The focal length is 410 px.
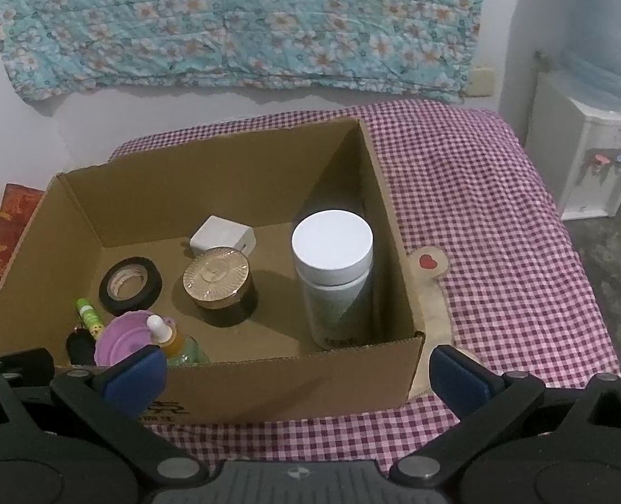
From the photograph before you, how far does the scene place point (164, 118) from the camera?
1.028 m

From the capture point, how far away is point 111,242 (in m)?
0.422

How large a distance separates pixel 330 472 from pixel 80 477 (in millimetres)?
38

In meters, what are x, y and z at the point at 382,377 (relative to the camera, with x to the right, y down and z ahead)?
(0.042, 0.074, 0.233)

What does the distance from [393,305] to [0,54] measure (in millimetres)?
1129

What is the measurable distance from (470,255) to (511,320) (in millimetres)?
76

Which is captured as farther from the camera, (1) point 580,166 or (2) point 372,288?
(1) point 580,166

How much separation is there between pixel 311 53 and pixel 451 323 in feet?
2.583

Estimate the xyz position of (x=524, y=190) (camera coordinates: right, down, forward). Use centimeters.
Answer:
(23.9, -6.7, 41.1)

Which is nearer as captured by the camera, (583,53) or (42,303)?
(42,303)

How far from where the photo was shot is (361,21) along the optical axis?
84.0 centimetres

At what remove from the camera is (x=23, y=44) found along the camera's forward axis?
783 millimetres

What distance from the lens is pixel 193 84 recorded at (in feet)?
3.116

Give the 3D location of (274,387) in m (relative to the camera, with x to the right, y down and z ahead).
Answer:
(-0.021, 0.079, 0.232)

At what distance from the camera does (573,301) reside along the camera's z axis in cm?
31.9

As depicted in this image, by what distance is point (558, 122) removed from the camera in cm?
87.9

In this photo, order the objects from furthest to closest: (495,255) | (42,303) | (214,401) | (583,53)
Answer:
(583,53) > (495,255) > (42,303) > (214,401)

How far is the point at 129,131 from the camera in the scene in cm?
104.5

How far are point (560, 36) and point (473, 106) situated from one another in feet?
1.092

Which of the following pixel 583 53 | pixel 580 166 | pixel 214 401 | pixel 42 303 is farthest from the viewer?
pixel 580 166

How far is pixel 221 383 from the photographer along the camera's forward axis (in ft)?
0.734

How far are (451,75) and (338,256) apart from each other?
2.899ft
